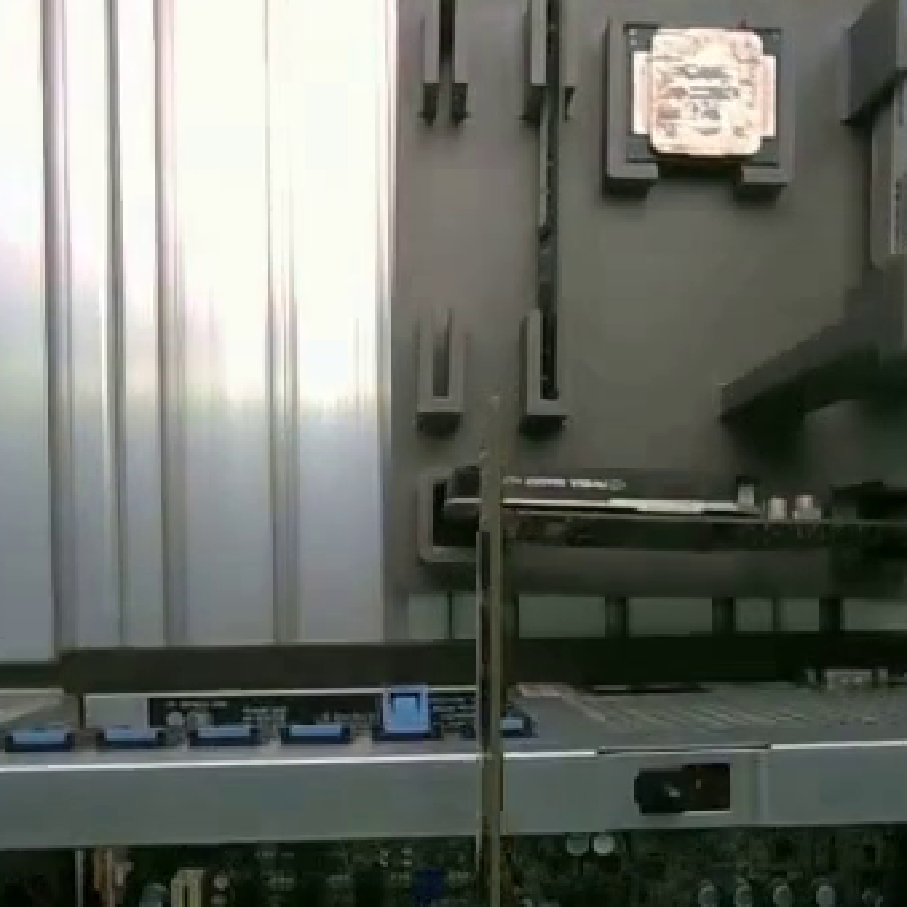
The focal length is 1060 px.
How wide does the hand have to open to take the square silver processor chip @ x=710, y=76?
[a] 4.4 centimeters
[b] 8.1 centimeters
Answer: a
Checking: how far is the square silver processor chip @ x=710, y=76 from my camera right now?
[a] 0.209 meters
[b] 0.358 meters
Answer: b
